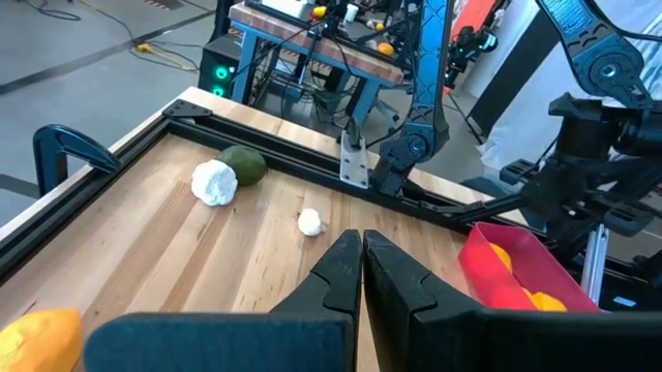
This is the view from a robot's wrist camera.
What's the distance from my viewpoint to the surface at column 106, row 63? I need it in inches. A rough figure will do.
Somewhere near 95 in.
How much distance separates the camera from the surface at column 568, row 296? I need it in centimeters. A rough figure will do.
The depth is 47 cm.
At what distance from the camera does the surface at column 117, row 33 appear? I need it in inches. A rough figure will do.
It's about 113 in away.
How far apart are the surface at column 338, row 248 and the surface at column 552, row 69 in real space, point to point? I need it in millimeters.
Best guess: 3861 mm.
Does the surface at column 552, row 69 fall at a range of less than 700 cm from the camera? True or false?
true
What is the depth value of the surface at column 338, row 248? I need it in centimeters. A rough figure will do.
Depth: 9 cm.
